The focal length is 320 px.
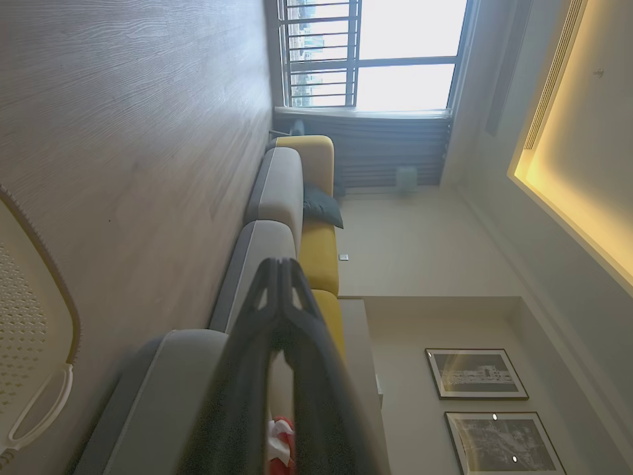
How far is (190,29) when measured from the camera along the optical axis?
1214 mm

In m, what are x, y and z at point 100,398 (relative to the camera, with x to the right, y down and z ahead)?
(-0.493, 0.369, 0.699)

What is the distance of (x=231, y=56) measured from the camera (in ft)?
5.952

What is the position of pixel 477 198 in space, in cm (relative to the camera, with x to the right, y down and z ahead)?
(203.0, -49.6, 428.7)

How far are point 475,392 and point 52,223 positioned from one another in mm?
2925

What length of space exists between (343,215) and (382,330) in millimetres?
1384

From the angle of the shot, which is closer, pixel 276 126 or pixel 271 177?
pixel 271 177

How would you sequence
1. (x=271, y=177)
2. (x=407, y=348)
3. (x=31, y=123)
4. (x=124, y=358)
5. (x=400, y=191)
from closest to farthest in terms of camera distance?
(x=31, y=123), (x=124, y=358), (x=271, y=177), (x=407, y=348), (x=400, y=191)

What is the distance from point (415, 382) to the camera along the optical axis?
2.679 meters

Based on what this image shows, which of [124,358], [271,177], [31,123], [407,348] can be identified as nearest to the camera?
[31,123]

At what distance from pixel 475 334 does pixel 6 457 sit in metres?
3.353

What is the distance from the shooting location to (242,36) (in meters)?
2.122

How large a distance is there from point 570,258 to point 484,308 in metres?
0.816

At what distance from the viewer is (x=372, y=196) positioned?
13.921 feet

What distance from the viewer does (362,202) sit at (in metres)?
4.101

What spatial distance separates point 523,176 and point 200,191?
355.8cm

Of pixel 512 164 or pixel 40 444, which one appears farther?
pixel 512 164

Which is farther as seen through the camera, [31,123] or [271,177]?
[271,177]

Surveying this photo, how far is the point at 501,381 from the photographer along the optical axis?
2.682 m

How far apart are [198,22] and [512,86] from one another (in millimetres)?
3561

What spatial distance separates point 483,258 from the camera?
11.020 feet

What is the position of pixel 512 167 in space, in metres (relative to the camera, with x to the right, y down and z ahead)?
(2.095, -0.752, 3.614)

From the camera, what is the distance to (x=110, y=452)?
0.566 metres
